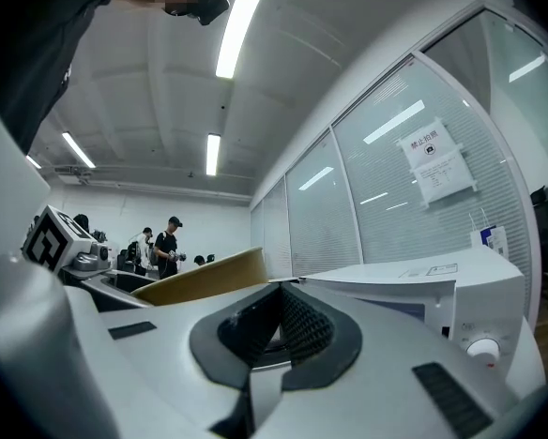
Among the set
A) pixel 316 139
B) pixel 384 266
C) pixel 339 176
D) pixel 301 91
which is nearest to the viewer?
pixel 384 266

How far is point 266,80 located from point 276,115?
0.708 metres

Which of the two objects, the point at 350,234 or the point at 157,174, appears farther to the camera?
the point at 157,174

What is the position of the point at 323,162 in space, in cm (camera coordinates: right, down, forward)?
(53.2, -61.5, 142.1)

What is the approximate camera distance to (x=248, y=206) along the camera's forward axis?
13.595ft

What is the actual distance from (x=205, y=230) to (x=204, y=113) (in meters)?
2.687

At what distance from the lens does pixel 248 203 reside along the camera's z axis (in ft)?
13.691

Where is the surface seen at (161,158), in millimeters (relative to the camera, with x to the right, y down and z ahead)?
(-3073, -1631, 3142)

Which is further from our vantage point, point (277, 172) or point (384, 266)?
point (277, 172)

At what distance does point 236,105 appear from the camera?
208.9 centimetres

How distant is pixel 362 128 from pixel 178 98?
2988 mm

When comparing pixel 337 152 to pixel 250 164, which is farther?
pixel 250 164

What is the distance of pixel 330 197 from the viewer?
130.4cm

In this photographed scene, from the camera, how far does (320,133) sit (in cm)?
142.6

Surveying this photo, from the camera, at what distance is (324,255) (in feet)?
4.401

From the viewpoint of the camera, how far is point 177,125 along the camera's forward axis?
2.364 metres

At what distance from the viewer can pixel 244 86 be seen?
5.777 ft

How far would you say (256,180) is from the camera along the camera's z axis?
3.616 metres

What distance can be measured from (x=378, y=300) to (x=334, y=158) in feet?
4.529

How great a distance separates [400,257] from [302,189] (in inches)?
51.45

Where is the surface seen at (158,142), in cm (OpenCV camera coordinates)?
(-281.6, -181.9, 263.8)

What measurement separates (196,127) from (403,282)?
361.4 cm

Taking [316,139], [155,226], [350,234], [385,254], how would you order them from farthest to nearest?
1. [155,226]
2. [316,139]
3. [350,234]
4. [385,254]
